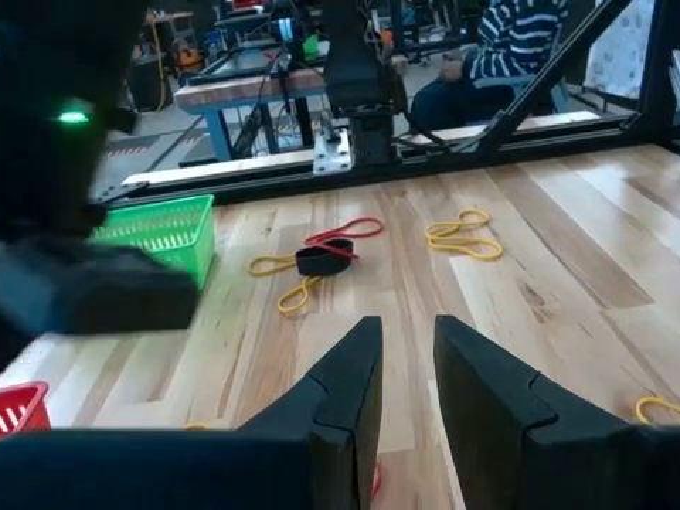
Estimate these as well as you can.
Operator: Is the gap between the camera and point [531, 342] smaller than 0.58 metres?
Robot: yep
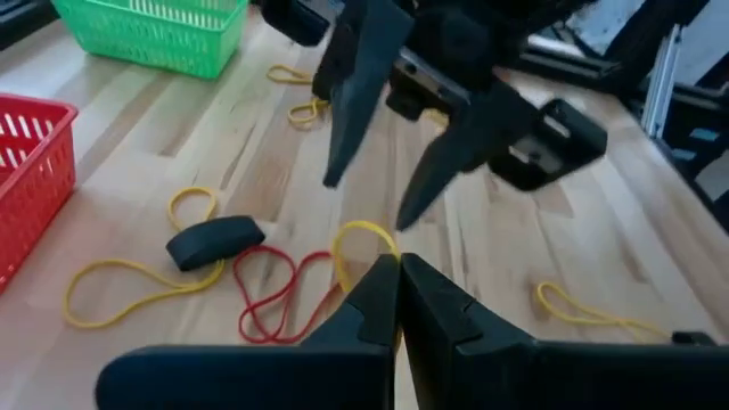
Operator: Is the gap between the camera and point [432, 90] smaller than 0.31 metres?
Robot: yep
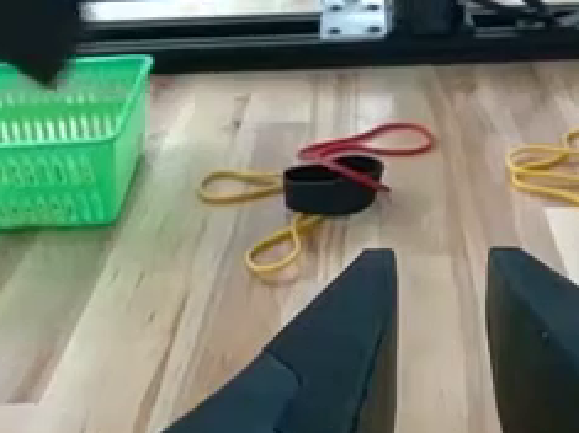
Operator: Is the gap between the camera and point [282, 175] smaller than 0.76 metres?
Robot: yep
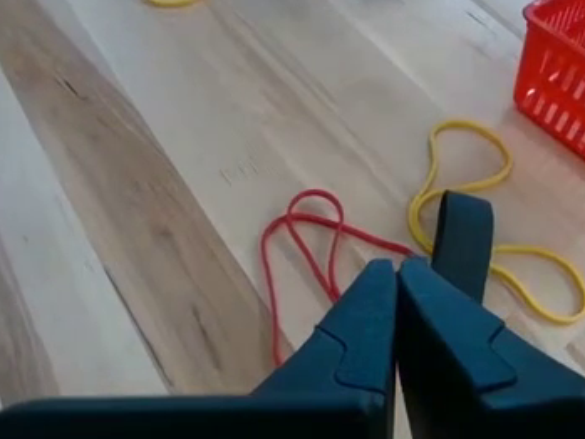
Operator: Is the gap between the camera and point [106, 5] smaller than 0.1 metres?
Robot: nope
